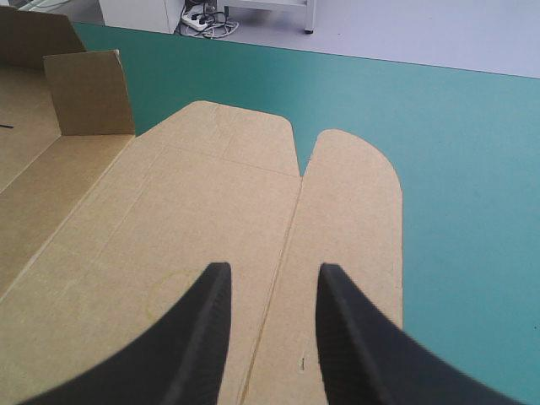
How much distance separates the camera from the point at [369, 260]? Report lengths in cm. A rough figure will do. 30 cm
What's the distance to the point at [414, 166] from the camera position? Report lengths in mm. 439 mm
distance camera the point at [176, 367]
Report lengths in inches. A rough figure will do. 3 in
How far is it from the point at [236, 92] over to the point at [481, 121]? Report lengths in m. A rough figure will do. 0.30 m
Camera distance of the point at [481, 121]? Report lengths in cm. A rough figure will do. 50 cm
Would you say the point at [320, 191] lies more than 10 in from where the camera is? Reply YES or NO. YES
